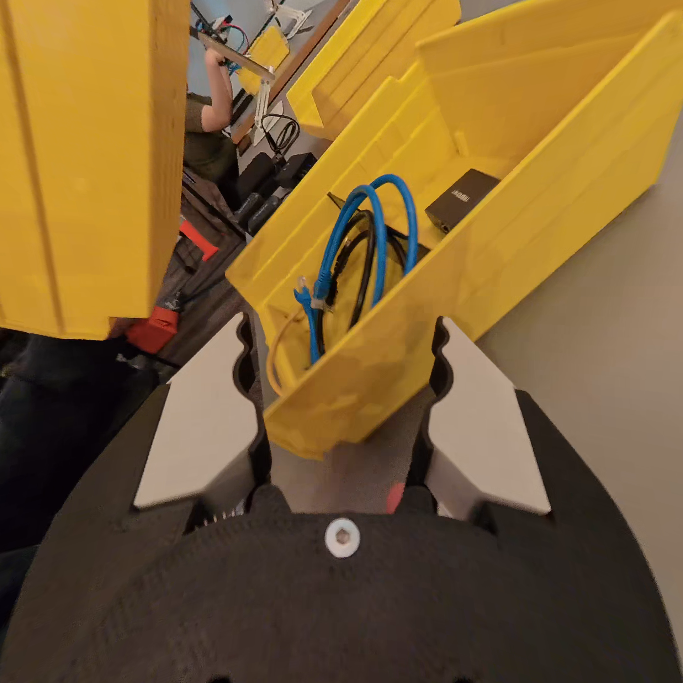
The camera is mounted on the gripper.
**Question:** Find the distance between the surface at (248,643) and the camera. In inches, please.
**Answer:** 1.5 in or so.

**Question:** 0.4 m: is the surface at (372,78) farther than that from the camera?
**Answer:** yes

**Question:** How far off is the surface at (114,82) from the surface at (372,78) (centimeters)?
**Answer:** I get 49.5 cm.

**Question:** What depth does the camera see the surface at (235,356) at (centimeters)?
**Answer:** About 9.9 cm.

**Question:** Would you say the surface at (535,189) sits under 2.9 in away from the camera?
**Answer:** no

